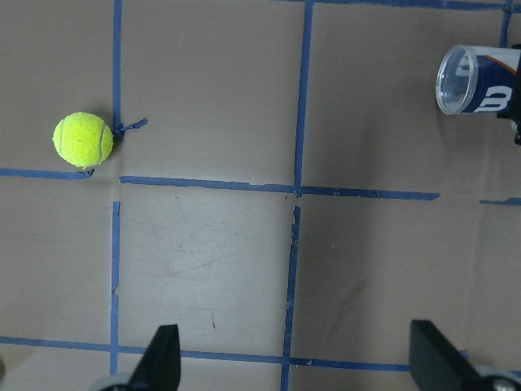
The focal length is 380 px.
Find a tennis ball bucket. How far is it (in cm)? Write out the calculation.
Location: (476, 75)
Endpoints: (474, 112), (480, 46)
Span in the image = √((480 − 474)² + (112 − 46)²) = 66 px
Actual span ≈ 7.0 cm
Depth = focal length × actual span / span in the image = 380 × 7.0 / 66 = 40.3 cm
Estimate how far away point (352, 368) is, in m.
0.52
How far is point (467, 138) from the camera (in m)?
0.48
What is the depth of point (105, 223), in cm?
50.7
